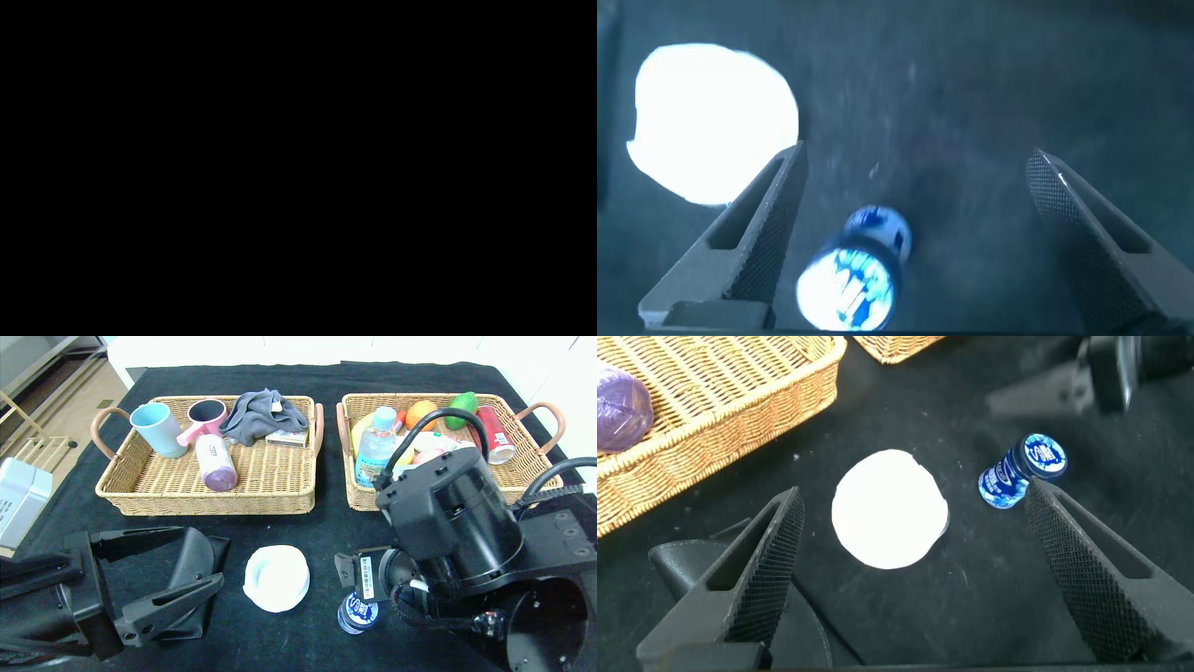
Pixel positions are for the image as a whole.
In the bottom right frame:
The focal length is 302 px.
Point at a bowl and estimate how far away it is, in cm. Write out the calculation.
Position in the image: (890, 507)
Endpoints: (848, 471), (928, 551)
Size in pixels = √((928 − 848)² + (551 − 471)²) = 113 px
Actual size ≈ 10.2 cm
Distance from the camera = focal length × actual size ÷ size in pixels = 302 × 10.2 ÷ 113 = 27.3 cm
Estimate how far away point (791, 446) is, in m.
0.291
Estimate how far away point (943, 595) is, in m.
0.274
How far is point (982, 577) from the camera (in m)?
0.291
